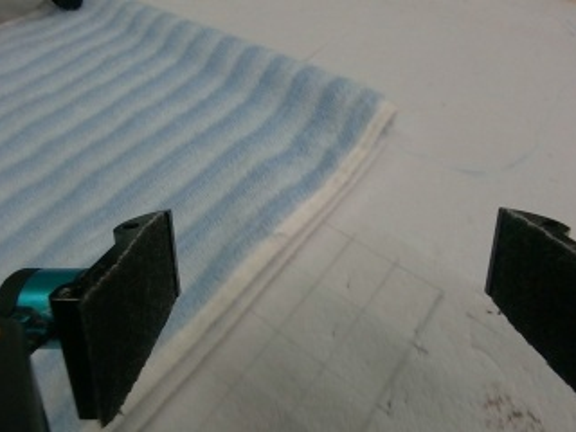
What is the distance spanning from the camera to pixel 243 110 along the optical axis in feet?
0.69

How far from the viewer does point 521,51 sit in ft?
0.78

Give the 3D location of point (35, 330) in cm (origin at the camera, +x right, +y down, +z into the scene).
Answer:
(-4.3, 1.9, 6.6)

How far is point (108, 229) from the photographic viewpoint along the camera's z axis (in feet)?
0.54

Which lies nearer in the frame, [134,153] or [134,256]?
[134,256]

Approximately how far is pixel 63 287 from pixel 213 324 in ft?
0.25

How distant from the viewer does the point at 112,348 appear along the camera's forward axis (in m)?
0.07

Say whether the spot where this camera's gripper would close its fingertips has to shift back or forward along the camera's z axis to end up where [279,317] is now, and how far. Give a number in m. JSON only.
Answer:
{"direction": "forward", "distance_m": 0.026}

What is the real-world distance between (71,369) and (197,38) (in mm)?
221

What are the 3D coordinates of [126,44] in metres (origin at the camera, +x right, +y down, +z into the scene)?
(-0.105, -0.112, 0.255)

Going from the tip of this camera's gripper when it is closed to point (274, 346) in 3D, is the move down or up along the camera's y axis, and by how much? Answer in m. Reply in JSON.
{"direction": "down", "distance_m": 0.038}

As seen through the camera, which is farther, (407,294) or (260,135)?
(260,135)

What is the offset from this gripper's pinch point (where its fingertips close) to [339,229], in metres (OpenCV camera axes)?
(0.011, -0.001, 0.048)

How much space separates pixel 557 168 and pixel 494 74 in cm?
7.5

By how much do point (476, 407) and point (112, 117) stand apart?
208 millimetres

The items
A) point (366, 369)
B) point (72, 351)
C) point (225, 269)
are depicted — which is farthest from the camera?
point (225, 269)

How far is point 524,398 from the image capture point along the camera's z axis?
0.392ft

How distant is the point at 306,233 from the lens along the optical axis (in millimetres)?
160

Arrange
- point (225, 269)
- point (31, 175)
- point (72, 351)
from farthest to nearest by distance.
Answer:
1. point (31, 175)
2. point (225, 269)
3. point (72, 351)

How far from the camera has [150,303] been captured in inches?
3.46

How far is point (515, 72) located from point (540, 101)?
2.7 cm

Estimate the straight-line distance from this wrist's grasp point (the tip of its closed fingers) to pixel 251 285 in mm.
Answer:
46

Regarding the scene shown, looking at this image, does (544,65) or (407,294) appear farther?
(544,65)

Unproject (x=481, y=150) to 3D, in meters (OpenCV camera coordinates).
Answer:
(0.093, -0.031, 0.186)

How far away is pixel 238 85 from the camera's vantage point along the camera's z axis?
22.2 cm

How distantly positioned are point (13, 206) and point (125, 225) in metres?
0.12

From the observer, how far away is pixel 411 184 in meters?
0.17
